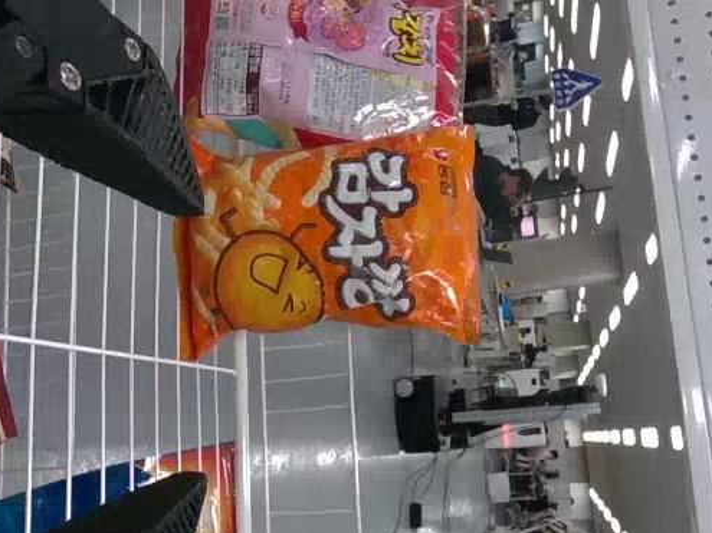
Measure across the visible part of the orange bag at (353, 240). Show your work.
True size ≈ 22.0 cm
Edges: (176, 251), (477, 234)
Size in pixels = √((477 - 176)² + (251 - 234)²) = 301 px
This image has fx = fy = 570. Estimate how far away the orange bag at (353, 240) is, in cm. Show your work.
Distance = focal length × true size / size in pixels = 570 × 22.0 / 301 = 41.7 cm
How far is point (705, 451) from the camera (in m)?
0.386
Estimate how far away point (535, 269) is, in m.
6.327
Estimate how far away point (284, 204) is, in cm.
39.2
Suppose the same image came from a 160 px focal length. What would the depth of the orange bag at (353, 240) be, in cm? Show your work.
Distance = focal length × true size / size in pixels = 160 × 22.0 / 301 = 11.7 cm
